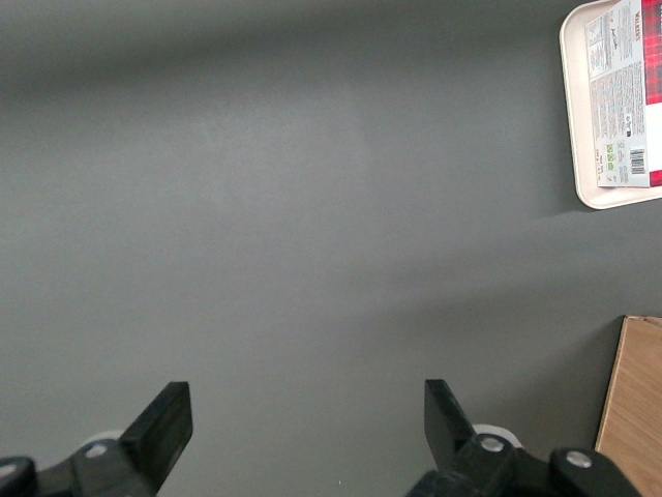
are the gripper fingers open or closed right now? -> Open, nothing between them
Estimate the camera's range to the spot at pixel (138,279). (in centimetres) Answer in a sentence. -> The spot at pixel (138,279) sits about 57.4 centimetres away.
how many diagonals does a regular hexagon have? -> A hexagon has 9 diagonals.
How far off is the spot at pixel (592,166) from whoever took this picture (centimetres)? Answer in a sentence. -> The depth is 51.4 centimetres.
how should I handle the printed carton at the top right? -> Grip it gently by its sides so the carton doesn't get crushed, and keep clear of the tray rim.
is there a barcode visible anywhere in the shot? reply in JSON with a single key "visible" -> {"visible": true}
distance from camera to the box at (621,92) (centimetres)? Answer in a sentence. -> Its depth is about 44.2 centimetres.
